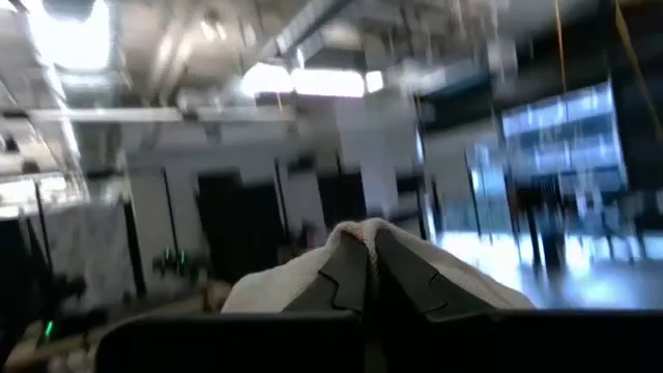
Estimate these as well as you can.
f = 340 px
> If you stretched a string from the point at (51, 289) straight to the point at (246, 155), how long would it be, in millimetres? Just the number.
2055
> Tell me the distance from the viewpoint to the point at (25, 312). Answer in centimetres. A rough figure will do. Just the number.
251
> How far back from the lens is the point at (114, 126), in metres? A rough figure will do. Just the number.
3.25
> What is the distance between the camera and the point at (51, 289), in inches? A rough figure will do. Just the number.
104
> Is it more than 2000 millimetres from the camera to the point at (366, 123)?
yes
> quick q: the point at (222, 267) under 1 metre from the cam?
no
